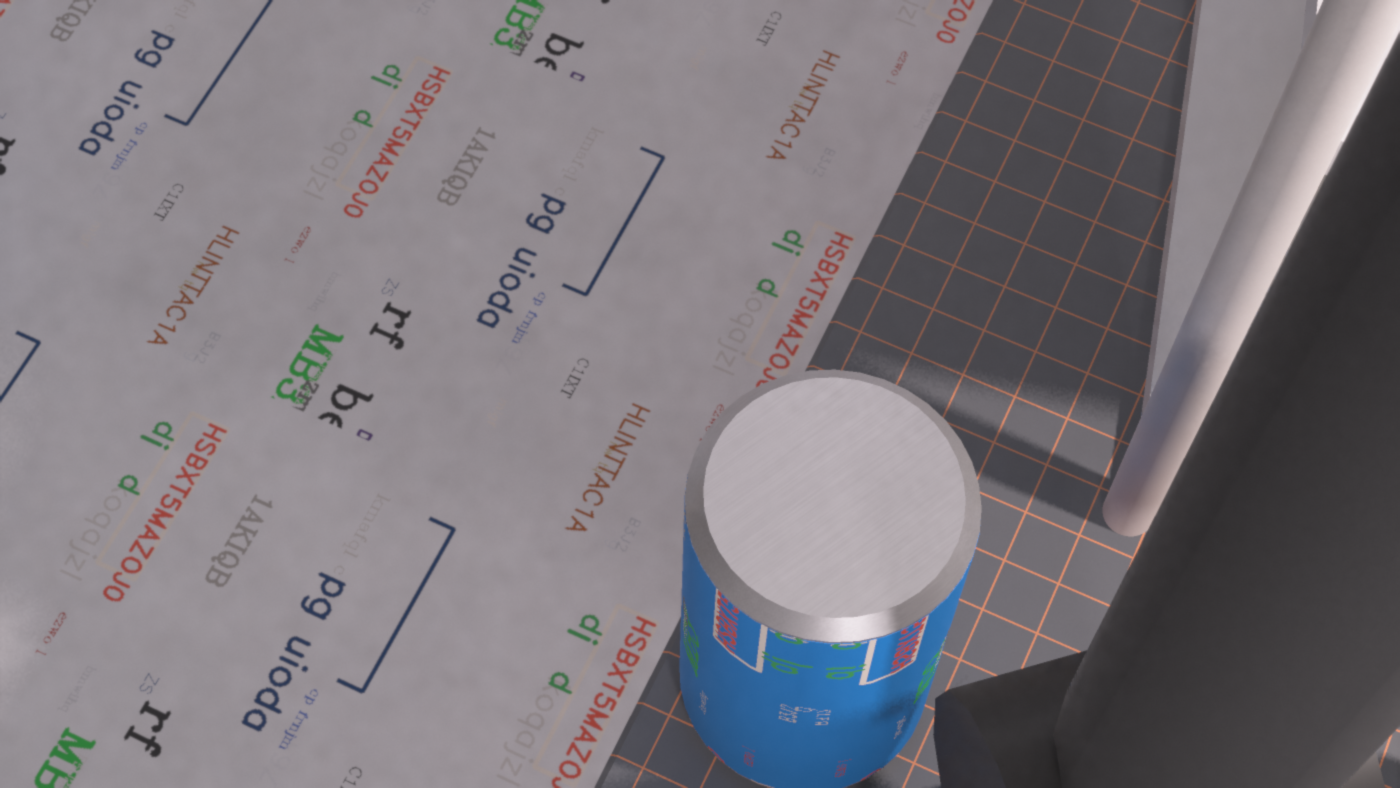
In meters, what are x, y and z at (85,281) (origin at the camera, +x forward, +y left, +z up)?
(1.448, 0.384, 0.070)

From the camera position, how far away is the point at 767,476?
513 millimetres

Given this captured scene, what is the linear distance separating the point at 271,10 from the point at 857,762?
1.067 meters

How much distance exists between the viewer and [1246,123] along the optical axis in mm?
686

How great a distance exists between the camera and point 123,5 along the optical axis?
60.65 inches

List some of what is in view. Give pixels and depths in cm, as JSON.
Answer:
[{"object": "can", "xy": [821, 575], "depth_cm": 50.3}]

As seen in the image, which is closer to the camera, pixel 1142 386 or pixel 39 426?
pixel 1142 386

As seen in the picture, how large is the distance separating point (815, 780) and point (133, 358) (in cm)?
92.2

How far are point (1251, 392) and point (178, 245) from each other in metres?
1.237

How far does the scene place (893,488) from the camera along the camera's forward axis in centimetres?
51.2

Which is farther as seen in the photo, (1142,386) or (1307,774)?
(1142,386)

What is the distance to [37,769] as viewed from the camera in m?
1.309

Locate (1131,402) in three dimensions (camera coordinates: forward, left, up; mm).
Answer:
(659, -123, -2)

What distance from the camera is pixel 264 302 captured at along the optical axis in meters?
1.444

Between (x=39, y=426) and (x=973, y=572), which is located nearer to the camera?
(x=973, y=572)

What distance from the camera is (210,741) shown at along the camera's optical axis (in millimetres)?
1318

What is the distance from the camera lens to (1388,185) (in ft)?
0.787

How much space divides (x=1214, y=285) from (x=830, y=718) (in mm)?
135
